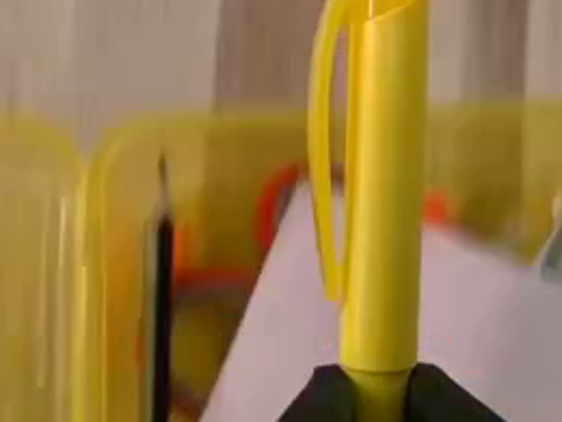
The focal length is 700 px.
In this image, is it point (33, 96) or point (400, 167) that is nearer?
point (400, 167)

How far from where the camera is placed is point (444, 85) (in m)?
0.205

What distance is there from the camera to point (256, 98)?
20.9 centimetres

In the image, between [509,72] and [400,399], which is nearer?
[400,399]

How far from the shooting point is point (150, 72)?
215 mm

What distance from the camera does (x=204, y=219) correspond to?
0.202 meters

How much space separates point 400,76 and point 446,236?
2.97 inches

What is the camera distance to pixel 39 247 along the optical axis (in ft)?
0.676

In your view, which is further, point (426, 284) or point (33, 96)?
point (33, 96)

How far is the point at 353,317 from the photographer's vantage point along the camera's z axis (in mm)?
95

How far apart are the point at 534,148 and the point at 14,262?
153mm

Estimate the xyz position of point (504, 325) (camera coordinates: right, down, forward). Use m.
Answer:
(0.051, 0.026, 0.155)

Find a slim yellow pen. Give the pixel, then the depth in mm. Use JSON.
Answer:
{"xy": [379, 169], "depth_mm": 95}

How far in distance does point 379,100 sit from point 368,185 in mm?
11

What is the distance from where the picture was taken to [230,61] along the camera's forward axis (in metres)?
0.213

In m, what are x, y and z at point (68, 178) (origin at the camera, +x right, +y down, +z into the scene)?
(-0.062, -0.009, 0.210)

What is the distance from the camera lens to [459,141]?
20.1cm

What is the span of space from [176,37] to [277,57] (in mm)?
31
